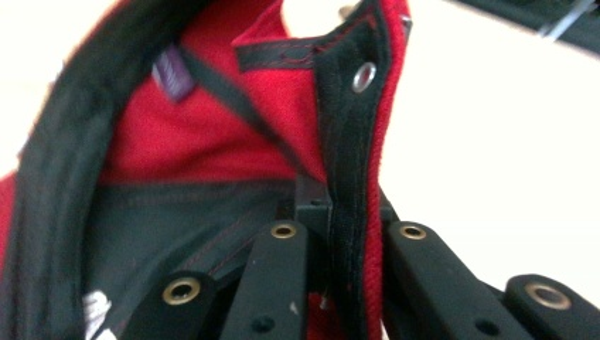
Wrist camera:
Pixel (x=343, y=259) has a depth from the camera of eight centimetres.
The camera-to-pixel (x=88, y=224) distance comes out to fourteen centimetres.
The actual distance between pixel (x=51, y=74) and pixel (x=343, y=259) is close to twenty-six centimetres.
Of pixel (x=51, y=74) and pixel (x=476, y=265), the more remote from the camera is pixel (x=51, y=74).
